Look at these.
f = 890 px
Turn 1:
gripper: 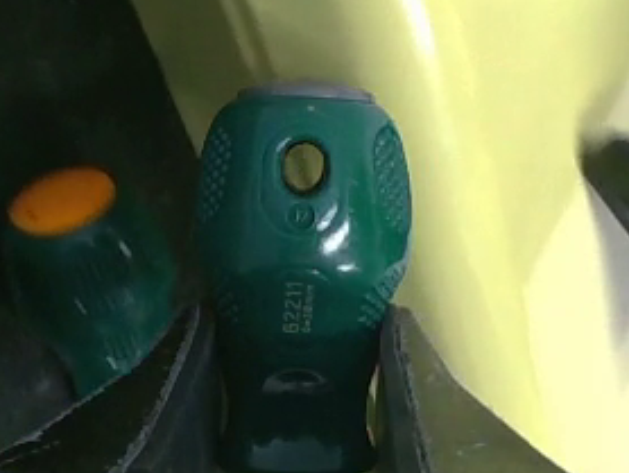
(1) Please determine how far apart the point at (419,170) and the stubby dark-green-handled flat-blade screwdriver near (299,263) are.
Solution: 0.032 m
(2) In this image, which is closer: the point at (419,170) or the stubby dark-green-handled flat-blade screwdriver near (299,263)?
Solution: The stubby dark-green-handled flat-blade screwdriver near (299,263)
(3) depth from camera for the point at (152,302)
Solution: 0.194 m
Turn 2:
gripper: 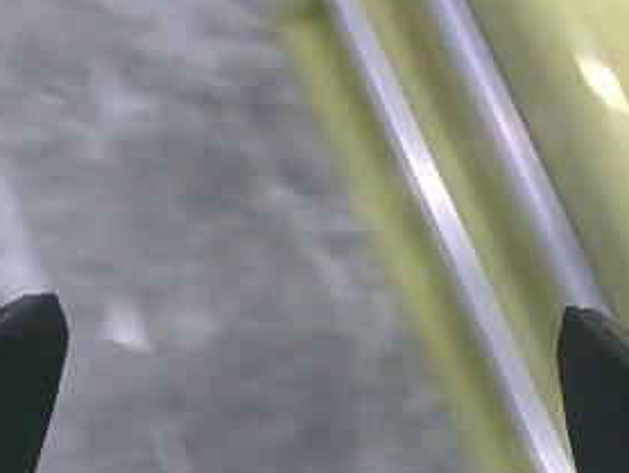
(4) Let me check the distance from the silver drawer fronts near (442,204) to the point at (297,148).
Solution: 0.097 m
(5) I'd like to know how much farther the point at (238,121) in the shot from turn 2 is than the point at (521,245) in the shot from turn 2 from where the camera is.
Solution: 0.081 m
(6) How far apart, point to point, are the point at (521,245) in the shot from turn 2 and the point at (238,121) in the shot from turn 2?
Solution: 0.146 m
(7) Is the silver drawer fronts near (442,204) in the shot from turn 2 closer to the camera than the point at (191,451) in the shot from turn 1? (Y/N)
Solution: N
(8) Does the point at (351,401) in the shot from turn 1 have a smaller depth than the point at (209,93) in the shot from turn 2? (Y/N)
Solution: Y
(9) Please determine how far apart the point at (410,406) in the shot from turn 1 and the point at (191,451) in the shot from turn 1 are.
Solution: 0.025 m
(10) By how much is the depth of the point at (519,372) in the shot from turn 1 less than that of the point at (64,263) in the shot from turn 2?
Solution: 0.185 m
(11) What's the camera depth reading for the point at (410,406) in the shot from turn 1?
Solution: 0.098 m
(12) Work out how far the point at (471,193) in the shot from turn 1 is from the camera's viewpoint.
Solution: 0.151 m
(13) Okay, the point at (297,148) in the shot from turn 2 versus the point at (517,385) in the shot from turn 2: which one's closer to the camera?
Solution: The point at (517,385) in the shot from turn 2
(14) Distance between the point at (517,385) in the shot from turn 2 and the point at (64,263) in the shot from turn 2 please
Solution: 0.184 m
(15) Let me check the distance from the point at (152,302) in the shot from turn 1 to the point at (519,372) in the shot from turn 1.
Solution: 0.079 m
